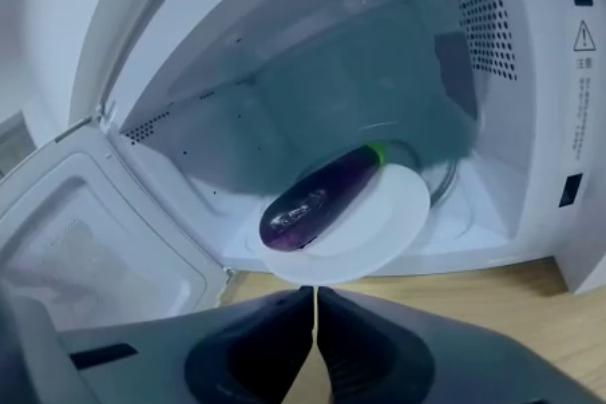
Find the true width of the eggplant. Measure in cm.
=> 4.1 cm
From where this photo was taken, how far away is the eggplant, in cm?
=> 15.8 cm
